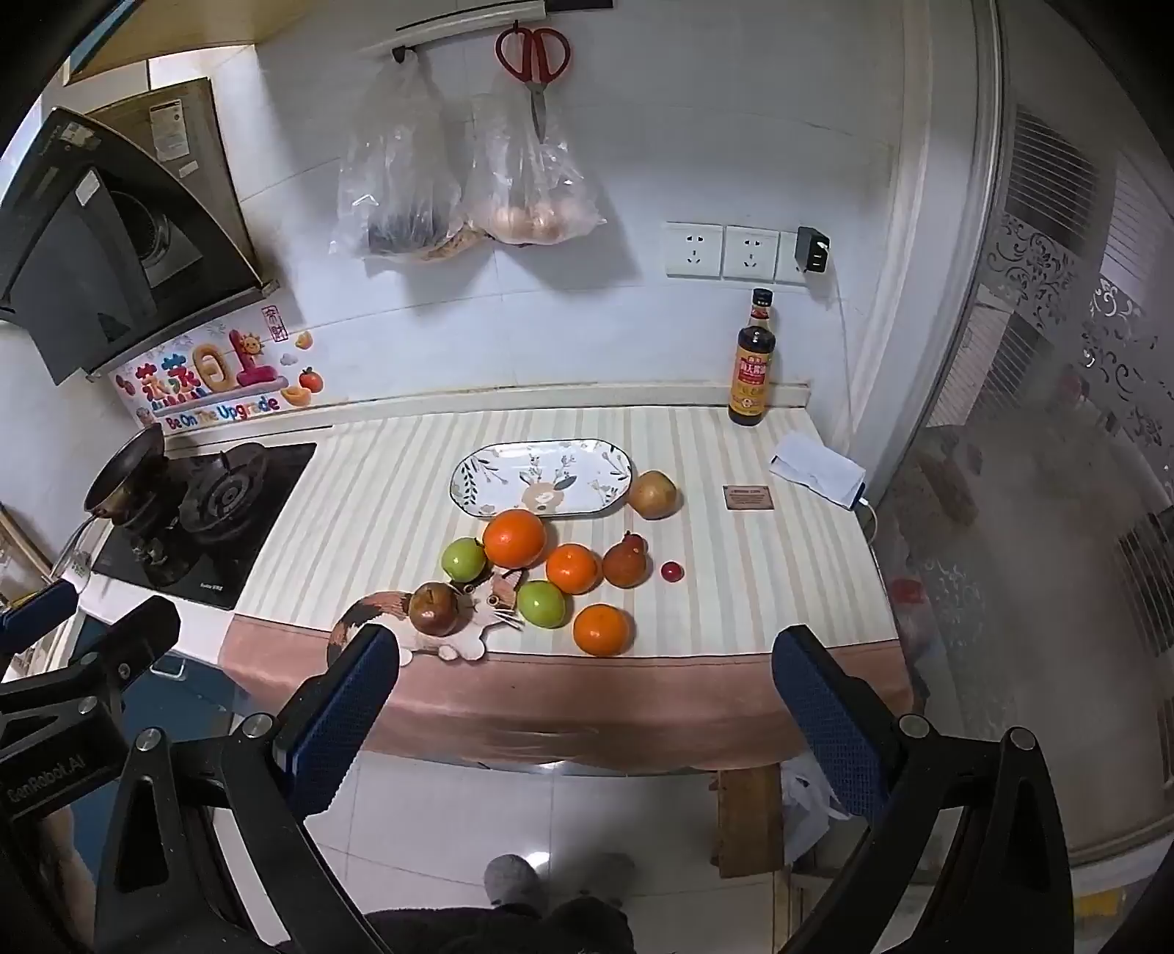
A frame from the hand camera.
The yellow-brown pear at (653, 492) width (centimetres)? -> 7.1
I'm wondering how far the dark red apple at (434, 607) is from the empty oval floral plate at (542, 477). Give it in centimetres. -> 28.2
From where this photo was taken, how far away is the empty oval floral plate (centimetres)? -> 71.3
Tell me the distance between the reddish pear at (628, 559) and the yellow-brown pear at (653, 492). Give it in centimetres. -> 11.3
